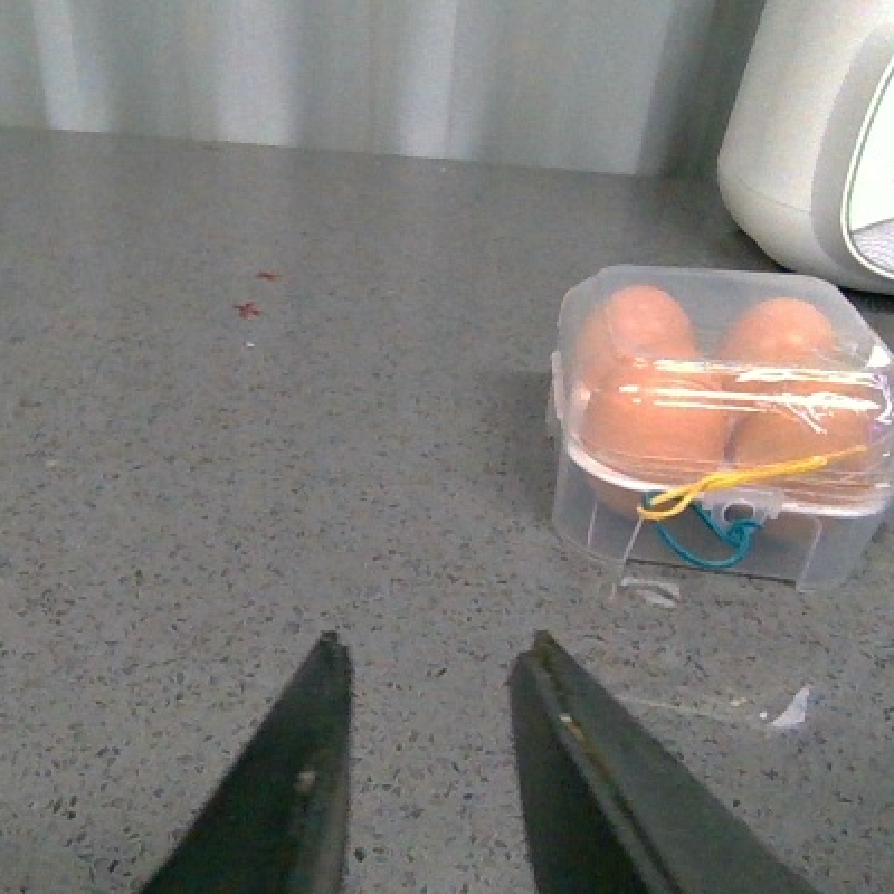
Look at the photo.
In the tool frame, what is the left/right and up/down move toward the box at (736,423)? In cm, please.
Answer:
Right 10.4 cm / down 4.6 cm
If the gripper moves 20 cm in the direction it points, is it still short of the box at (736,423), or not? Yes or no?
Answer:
No
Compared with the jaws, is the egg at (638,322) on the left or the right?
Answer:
Right
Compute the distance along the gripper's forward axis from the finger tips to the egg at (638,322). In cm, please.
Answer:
Approx. 19.9 cm
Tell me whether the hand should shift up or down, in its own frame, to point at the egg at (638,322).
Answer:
Down
